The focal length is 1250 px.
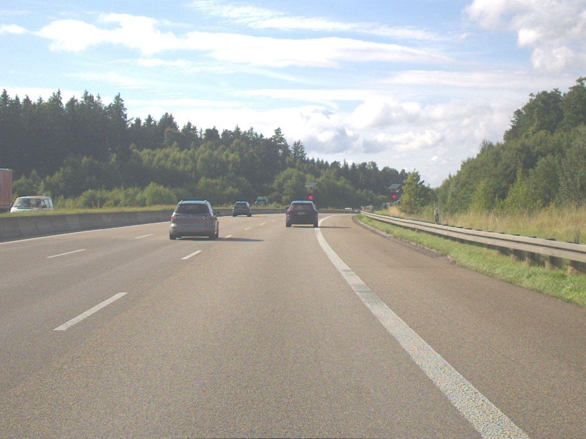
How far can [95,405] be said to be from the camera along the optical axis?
9211 mm

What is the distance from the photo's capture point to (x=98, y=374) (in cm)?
1070

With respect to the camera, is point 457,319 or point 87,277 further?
point 87,277

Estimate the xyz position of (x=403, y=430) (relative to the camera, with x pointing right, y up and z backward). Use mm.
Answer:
(733, -1392, -8343)

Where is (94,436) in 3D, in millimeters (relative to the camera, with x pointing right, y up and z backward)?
(-1275, -1384, -8034)

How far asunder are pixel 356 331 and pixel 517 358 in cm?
274

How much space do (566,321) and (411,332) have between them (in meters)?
2.58

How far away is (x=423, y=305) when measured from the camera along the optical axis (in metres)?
18.1

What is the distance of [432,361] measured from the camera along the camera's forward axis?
1168 cm

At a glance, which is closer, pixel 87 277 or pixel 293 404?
pixel 293 404

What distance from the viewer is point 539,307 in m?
18.1

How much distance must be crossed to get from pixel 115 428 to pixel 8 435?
0.75m

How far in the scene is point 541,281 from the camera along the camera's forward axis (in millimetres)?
22503

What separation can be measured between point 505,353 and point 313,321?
11.8 ft

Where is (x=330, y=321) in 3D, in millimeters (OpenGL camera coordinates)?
(472, -1261, -15569)

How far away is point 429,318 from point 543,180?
5128 cm

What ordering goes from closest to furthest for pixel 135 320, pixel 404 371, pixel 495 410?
pixel 495 410 < pixel 404 371 < pixel 135 320

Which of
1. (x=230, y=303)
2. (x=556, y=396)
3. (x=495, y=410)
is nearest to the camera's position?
(x=495, y=410)

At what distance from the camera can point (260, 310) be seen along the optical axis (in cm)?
1708

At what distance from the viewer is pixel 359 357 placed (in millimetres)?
12084

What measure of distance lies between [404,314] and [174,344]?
175 inches

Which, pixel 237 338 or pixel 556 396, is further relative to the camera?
pixel 237 338

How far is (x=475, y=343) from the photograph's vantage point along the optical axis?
13291mm
